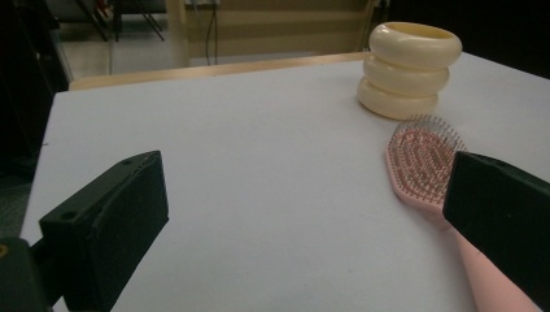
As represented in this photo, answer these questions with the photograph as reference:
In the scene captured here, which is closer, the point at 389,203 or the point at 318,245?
the point at 318,245

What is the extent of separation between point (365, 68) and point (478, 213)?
31.1 centimetres

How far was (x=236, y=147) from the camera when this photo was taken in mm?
282

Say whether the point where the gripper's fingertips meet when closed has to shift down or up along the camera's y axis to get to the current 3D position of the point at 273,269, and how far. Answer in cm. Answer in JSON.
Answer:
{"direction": "down", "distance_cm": 7.1}

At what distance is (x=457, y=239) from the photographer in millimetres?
208

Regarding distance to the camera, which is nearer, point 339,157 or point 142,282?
point 142,282

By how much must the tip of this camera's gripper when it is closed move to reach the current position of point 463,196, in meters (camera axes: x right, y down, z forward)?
(0.049, 0.011, -0.024)

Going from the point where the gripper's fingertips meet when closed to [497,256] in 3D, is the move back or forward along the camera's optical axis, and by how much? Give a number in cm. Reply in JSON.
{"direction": "back", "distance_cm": 3.5}

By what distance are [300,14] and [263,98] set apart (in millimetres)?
1490

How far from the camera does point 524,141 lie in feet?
1.123

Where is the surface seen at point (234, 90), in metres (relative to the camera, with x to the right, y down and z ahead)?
(-0.057, -0.091, 0.392)

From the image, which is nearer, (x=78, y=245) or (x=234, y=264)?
(x=78, y=245)

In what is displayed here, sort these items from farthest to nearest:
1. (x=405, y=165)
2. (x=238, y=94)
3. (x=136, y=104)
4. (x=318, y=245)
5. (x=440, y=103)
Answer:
1. (x=440, y=103)
2. (x=238, y=94)
3. (x=136, y=104)
4. (x=405, y=165)
5. (x=318, y=245)

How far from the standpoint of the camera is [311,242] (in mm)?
199

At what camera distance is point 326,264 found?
186 millimetres

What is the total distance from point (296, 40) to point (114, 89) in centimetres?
154.0

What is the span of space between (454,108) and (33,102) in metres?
1.429

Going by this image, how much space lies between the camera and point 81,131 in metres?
0.280

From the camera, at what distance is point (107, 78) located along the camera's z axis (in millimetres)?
440

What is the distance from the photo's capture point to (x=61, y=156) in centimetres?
24.8

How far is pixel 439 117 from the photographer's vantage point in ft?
1.238

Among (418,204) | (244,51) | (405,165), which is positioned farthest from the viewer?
(244,51)

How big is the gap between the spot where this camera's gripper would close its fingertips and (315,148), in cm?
18.4

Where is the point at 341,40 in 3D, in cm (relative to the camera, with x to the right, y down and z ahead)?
(44.9, -77.6, 189.3)

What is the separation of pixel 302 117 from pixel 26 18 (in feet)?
4.563

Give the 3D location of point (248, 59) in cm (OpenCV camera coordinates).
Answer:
(-15.7, -56.7, 164.8)

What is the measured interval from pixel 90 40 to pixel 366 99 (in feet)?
10.691
